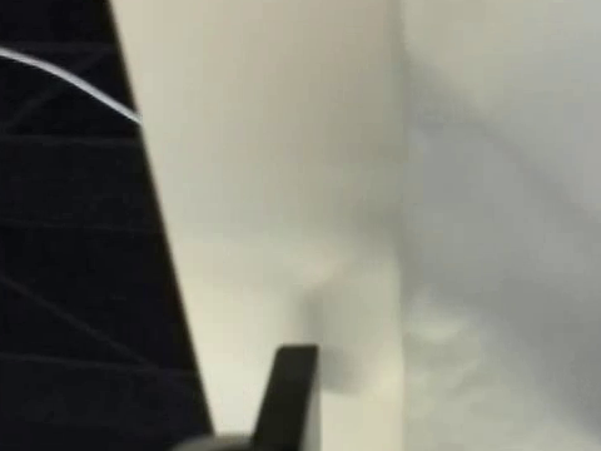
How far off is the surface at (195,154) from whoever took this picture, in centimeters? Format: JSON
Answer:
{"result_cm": 16}
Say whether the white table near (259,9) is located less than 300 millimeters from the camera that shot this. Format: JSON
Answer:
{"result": true}
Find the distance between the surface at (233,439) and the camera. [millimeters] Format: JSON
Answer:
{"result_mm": 124}
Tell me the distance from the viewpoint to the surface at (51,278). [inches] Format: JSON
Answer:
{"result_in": 45}
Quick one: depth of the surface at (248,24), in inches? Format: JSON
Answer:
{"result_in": 6}
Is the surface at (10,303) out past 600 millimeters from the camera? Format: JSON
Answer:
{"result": true}
